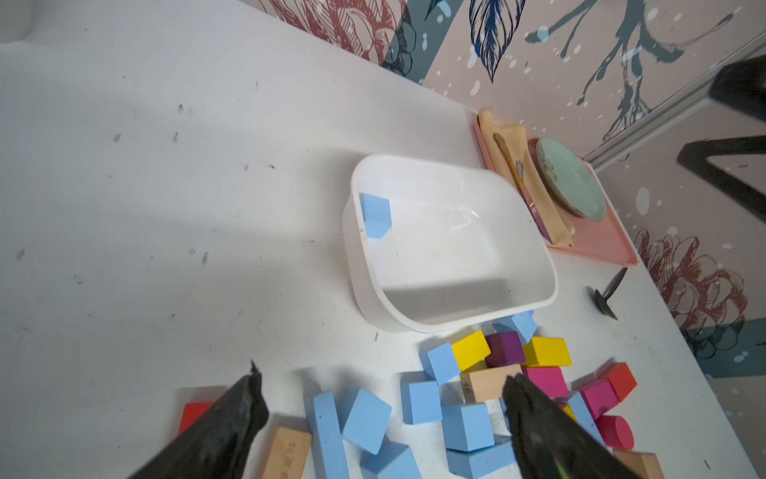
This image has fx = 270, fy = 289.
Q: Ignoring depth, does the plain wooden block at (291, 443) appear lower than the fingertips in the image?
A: Yes.
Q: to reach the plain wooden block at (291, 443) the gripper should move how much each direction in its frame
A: 5.9 cm left, 10.8 cm down, 3.8 cm forward.
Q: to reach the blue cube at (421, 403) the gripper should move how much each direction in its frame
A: 3.4 cm right, 13.4 cm down, 8.0 cm forward.
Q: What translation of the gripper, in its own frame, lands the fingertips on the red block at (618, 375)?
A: 32.1 cm right, 23.5 cm down, 18.0 cm forward.
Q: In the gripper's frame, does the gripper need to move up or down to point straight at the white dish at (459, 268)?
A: Down.
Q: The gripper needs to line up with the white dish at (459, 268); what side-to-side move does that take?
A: 9.7 cm right.
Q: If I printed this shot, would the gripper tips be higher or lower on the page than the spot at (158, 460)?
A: Higher.
